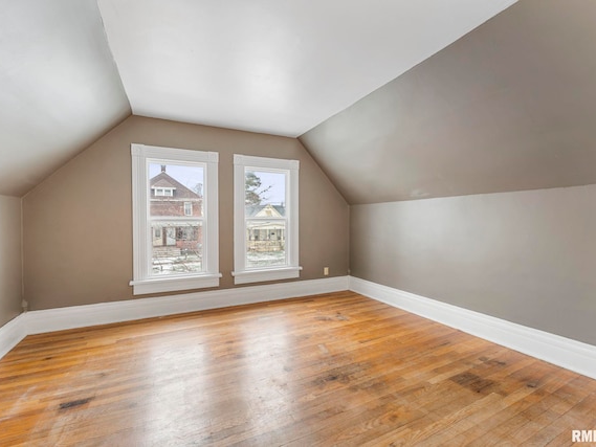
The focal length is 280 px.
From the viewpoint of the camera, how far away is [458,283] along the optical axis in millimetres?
3135

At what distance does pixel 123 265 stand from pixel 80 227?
0.60 meters

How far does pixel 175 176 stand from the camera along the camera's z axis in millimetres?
3435

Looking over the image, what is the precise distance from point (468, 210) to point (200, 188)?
3166mm

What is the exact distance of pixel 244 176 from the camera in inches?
148

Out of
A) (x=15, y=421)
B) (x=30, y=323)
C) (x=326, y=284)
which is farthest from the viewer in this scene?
(x=326, y=284)

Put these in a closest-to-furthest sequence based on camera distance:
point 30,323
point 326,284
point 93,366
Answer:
point 93,366 < point 30,323 < point 326,284

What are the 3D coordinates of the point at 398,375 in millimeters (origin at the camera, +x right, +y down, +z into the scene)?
(758, 1156, 2136)

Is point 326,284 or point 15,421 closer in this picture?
point 15,421

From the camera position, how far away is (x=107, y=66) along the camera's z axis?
204 centimetres

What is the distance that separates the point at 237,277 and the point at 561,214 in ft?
11.2

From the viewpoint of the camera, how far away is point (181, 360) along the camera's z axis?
2274mm

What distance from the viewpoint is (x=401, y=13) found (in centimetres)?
166

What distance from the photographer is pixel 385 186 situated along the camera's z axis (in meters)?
3.71

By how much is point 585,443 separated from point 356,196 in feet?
10.7

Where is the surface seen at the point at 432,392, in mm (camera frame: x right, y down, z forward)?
(914, 1158, 1937)

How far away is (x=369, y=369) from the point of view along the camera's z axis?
2215mm

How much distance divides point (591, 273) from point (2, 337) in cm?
485

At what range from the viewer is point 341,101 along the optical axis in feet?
9.40

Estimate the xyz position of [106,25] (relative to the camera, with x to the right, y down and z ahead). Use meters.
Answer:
(-1.22, -1.25, 1.70)

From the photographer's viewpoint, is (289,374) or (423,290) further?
(423,290)

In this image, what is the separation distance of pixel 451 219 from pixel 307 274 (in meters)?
2.11

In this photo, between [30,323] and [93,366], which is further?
[30,323]
